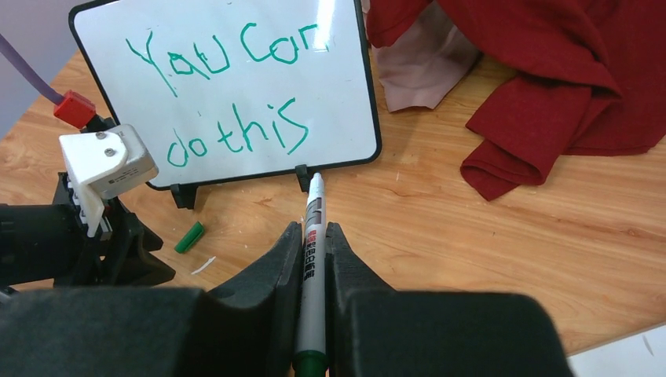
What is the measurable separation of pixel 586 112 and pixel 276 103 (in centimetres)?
30.3

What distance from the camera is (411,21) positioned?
0.306 m

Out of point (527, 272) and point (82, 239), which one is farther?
point (527, 272)

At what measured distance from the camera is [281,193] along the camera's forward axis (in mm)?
405

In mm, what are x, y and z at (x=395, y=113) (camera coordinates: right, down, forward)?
(81, -90, 415)

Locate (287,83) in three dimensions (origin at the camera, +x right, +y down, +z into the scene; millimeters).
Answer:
(-43, -103, 338)

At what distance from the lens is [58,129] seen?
0.593m

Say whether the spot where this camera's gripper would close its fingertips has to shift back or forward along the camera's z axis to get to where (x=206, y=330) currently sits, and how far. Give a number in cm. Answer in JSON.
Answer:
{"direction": "back", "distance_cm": 10.9}

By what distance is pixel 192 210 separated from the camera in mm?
428

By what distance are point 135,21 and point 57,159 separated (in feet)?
1.179

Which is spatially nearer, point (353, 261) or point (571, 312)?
point (353, 261)

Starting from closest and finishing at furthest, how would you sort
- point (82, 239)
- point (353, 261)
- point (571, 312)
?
point (353, 261)
point (82, 239)
point (571, 312)

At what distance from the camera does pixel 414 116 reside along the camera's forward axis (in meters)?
0.407

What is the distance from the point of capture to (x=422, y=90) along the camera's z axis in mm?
397

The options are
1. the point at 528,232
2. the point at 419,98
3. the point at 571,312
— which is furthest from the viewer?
the point at 419,98

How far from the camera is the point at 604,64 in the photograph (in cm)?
33.1

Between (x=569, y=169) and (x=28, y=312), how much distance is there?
39.9cm

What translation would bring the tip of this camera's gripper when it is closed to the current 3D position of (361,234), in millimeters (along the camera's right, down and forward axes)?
(39, 31, 206)

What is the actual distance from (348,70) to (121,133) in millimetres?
201

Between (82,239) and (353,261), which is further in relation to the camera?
(82,239)

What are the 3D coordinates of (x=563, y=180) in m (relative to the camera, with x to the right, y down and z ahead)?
(0.228, -0.006, 0.326)

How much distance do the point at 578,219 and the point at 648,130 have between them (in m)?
0.112

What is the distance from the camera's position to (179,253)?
1.324 ft

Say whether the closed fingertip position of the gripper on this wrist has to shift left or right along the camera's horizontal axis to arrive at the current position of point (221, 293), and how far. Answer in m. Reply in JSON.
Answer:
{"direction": "left", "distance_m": 0.017}

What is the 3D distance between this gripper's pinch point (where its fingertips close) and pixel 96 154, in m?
0.168

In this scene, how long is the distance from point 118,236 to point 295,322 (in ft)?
0.727

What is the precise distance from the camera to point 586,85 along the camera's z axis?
323mm
